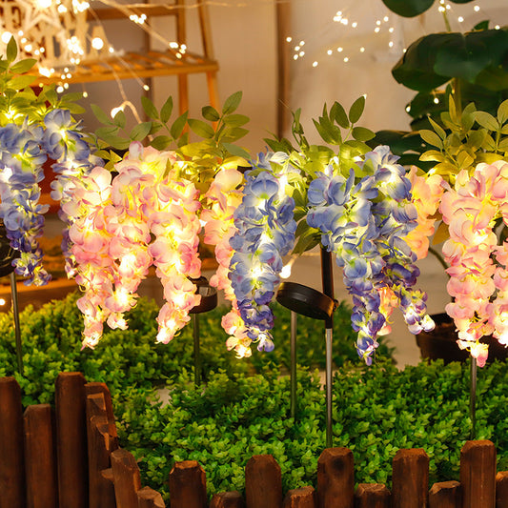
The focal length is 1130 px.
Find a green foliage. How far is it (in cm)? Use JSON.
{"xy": [179, 137], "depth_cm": 159.9}
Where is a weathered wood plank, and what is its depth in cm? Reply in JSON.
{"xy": [300, 498], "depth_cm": 146.9}
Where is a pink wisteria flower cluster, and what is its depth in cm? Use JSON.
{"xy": [135, 239], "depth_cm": 149.5}
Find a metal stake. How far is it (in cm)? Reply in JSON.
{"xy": [329, 390], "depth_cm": 159.2}
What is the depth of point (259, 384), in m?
1.811
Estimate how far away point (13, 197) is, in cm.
159.6
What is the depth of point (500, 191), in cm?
142.6
